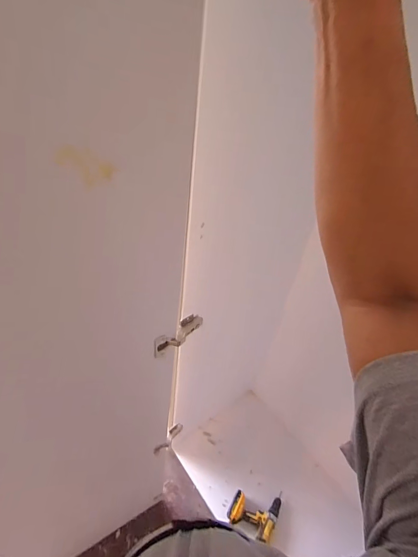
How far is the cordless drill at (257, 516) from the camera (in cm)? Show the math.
Endpoints: (231, 503), (277, 521)
Physical size: about 23.4 cm
Size in the image = sqrt((277 - 231)^2 + (521 - 503)^2) = 49 px
Focal length: about 310 px
Depth = focal length * physical size / size in the image = 310 * 23.4 / 49 = 148.0 cm
